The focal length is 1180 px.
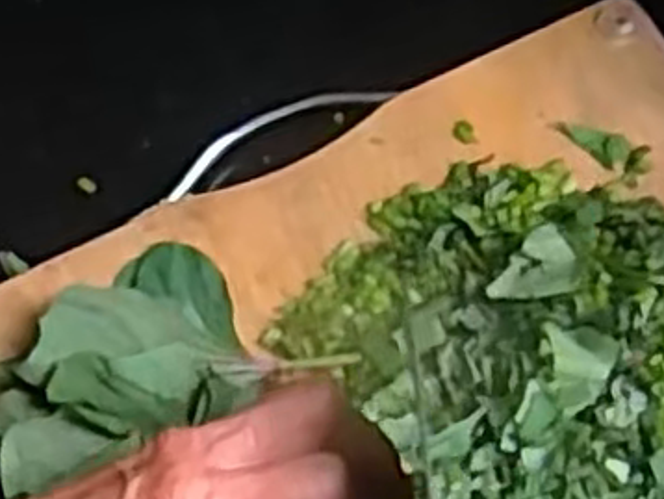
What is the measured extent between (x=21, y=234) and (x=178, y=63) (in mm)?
111

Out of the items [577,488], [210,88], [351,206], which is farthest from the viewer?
[210,88]

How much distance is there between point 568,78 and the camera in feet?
1.62

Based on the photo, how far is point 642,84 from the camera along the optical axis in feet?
1.61

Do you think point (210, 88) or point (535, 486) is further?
point (210, 88)

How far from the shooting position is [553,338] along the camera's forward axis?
41.1 cm

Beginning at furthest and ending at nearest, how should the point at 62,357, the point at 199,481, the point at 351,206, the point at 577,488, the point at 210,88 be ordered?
the point at 210,88 → the point at 351,206 → the point at 62,357 → the point at 577,488 → the point at 199,481

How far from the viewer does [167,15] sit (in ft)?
1.89

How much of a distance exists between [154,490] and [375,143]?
8.10 inches

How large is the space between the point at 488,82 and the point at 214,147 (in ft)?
0.38

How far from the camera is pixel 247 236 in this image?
1.568 feet

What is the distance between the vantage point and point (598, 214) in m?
0.45

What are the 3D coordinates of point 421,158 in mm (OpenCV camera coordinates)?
(37, -37, 487)

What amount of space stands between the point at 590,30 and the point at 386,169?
0.352 feet

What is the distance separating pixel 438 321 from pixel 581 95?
0.12 metres

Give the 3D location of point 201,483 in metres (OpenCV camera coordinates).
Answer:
(-0.036, 0.064, 0.327)

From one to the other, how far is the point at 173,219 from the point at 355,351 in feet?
0.31

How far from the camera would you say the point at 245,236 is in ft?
1.57

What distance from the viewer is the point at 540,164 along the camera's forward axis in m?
0.48

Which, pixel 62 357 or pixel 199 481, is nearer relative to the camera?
pixel 199 481

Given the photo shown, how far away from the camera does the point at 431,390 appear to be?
426 mm

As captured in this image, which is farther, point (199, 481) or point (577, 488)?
point (577, 488)

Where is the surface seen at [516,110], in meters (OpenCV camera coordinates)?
(0.076, -0.057, 0.492)
